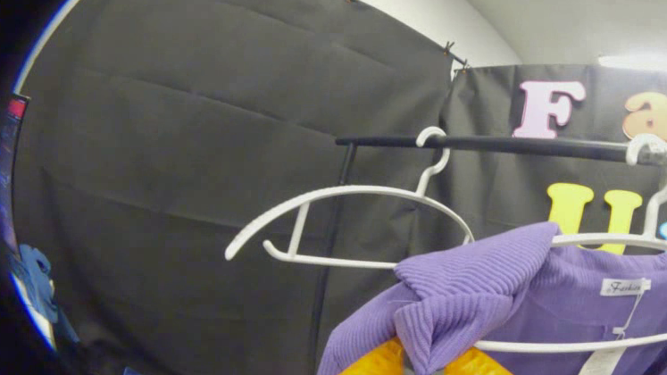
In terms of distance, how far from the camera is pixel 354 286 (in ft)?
3.415

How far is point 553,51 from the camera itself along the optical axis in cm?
188.7

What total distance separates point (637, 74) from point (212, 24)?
5.358 ft

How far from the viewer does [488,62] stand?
1870 mm

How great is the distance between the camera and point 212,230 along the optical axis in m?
0.865

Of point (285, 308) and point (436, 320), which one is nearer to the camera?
point (436, 320)

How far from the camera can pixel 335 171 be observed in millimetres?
1045

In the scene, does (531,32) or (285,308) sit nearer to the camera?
(285,308)

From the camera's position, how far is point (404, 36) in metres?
1.196

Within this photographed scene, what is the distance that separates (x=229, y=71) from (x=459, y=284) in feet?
3.248

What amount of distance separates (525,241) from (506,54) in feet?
9.213

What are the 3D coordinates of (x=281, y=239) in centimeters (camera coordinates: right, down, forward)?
(-18.5, 20.0, 96.2)

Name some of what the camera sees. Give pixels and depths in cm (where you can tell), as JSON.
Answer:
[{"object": "black rail", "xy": [559, 149], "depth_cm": 20.5}, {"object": "purple ribbed jacket", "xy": [559, 308], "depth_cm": 14.9}, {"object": "bare white hanger", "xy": [344, 222]}, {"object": "small white woven label", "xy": [626, 287], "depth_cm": 12.4}]

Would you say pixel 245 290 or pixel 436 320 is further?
pixel 245 290

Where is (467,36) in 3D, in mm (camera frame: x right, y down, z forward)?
(945, -1367, 1747)

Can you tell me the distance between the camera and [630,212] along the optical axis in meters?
0.501

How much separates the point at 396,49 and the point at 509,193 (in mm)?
897

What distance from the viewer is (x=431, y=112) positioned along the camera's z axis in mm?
1214
